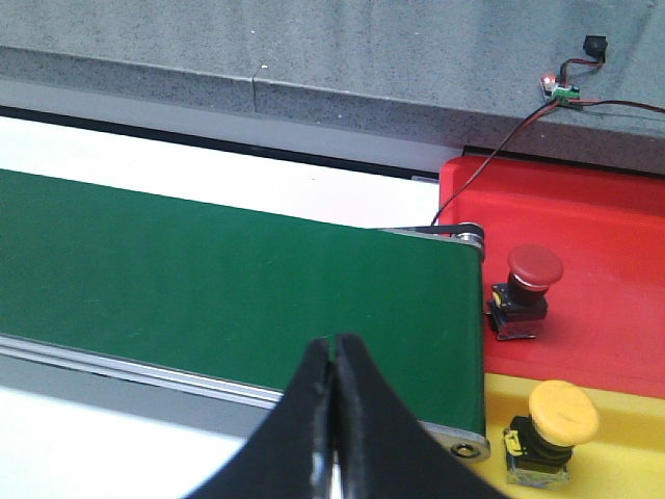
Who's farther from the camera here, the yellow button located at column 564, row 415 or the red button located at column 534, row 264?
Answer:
the red button
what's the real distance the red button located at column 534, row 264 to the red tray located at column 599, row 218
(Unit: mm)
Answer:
approx. 204 millimetres
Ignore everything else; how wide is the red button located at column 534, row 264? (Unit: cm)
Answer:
approx. 3.7 centimetres
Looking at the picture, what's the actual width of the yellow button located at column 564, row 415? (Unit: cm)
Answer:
approx. 3.5 centimetres
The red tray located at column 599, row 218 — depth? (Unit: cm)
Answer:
approx. 52.3 centimetres
